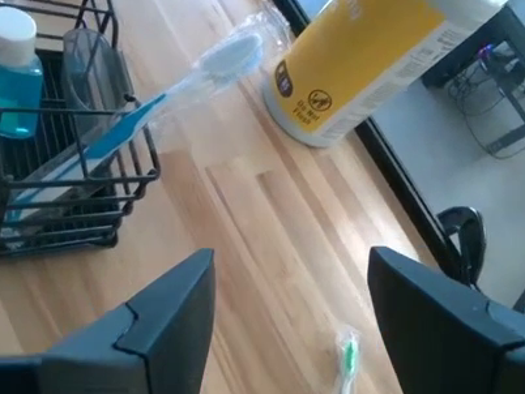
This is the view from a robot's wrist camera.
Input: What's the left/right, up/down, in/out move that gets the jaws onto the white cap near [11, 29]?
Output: Head 0.134 m left, 0.057 m up and 0.124 m forward.
